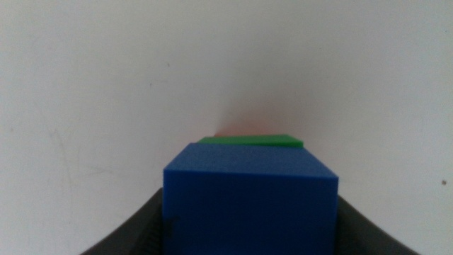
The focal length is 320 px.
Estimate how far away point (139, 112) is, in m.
0.241
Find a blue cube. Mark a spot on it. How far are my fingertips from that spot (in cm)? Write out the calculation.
Where the fingertips would meet: at (241, 215), depth ≈ 11.9 cm
Blue cube: at (249, 205), depth ≈ 9.6 cm
Ahead = object depth - fingertip depth = 9.6 - 11.9 = -2.3 cm
Right of the fingertips ≈ 0.1 cm
Down from the fingertips ≈ -0.9 cm
Straight-line distance = √(ahead² + right² + down²) = √((-2.3)² + 0.1² + (-0.9)²) = 2.5 cm
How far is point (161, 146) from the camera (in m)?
0.241
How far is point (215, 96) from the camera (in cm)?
24.0
